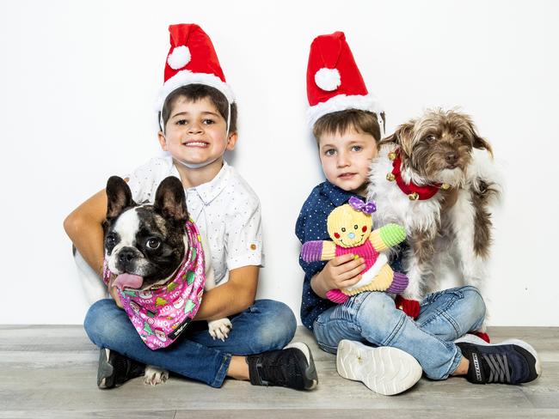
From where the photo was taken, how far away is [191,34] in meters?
2.41

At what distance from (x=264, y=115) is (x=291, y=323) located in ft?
3.19

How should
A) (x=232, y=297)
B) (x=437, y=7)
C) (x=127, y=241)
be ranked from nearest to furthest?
1. (x=127, y=241)
2. (x=232, y=297)
3. (x=437, y=7)

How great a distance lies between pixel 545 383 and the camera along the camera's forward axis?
2066mm

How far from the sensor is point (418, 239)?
2238mm

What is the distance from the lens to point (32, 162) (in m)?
2.70

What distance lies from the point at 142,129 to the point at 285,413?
1471mm

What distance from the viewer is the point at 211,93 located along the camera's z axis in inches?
93.7

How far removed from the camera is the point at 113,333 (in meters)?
2.08

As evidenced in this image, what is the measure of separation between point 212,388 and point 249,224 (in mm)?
647

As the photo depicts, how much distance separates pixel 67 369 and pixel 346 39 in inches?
70.4

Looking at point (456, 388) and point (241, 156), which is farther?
point (241, 156)

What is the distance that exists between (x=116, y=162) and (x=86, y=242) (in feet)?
1.74

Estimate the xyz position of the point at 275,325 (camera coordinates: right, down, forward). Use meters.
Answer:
(-0.01, 0.44, 2.18)

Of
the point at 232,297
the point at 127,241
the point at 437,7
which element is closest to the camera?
the point at 127,241

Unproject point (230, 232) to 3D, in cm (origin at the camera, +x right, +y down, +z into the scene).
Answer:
(-20, 9, 233)

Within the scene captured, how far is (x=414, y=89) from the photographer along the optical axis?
266 cm

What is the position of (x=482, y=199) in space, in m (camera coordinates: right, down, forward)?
(0.85, -0.04, 2.43)

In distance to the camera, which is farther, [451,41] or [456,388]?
[451,41]

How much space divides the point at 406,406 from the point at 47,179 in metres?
1.89

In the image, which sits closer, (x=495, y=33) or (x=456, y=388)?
(x=456, y=388)

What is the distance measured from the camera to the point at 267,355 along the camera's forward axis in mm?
2104

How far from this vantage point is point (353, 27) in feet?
8.52
